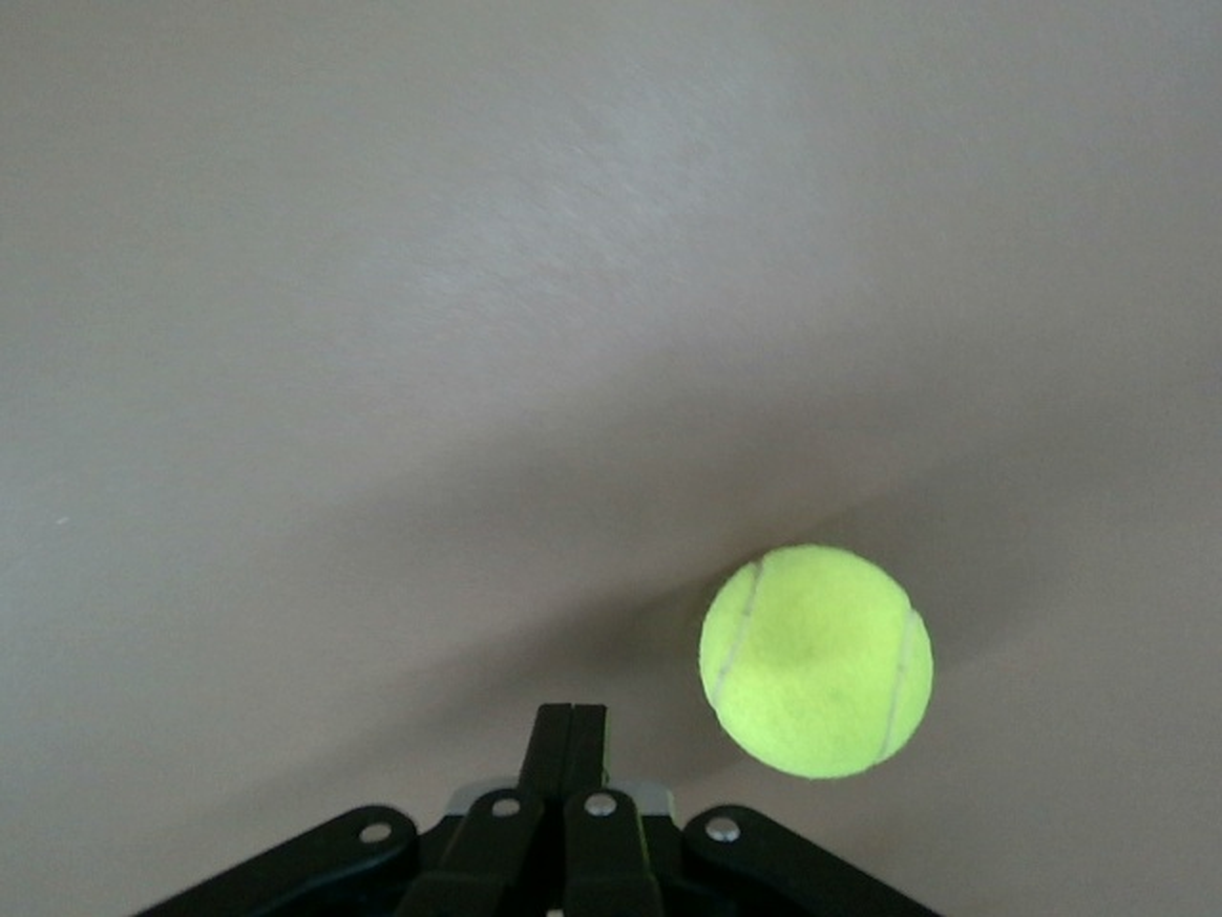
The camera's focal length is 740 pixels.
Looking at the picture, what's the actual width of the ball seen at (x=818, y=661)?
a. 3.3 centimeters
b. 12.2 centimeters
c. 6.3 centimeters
c

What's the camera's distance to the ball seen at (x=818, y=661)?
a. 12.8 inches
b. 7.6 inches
b

